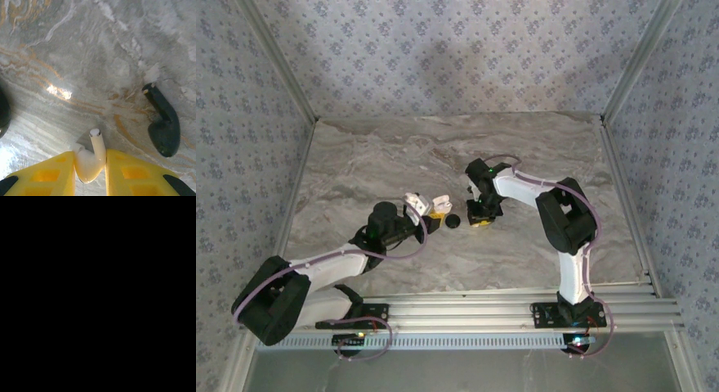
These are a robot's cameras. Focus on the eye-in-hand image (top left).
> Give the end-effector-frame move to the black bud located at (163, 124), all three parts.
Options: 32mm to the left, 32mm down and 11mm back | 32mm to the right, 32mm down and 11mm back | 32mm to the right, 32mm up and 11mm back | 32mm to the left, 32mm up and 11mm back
32mm to the right, 32mm up and 11mm back
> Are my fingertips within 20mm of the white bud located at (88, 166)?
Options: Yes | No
Yes
